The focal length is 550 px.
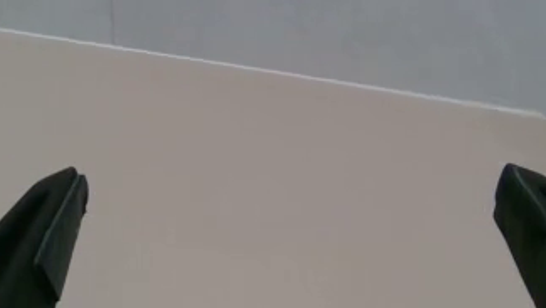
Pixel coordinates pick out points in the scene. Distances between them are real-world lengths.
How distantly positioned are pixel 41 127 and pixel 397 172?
0.36 meters

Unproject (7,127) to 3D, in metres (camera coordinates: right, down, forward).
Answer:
(-0.264, -0.026, 0.540)

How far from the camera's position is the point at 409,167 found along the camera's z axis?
0.57m

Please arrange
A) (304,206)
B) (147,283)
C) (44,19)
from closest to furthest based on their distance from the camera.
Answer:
1. (147,283)
2. (304,206)
3. (44,19)

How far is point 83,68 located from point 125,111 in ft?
0.35

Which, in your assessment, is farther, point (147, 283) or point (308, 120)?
point (308, 120)

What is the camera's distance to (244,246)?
449mm

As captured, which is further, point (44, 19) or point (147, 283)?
point (44, 19)

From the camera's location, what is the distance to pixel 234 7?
0.74m

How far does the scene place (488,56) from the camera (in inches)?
29.43

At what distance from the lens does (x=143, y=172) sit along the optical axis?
20.05 inches

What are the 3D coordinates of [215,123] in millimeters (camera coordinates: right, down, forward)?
(-62, -31, 592)

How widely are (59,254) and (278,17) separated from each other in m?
0.68

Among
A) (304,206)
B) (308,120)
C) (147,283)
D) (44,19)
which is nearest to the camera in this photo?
(147,283)

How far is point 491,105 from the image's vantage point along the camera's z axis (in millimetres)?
745

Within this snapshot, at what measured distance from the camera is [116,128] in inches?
22.11

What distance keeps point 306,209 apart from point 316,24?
0.33 m

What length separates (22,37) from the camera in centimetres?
69.9

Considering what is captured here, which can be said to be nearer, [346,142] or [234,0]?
[346,142]

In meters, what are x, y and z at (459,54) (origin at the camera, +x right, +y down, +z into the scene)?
(0.247, -0.130, 0.751)

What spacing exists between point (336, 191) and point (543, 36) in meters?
0.40

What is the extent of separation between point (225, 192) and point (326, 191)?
97mm

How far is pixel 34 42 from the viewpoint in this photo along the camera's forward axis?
691mm
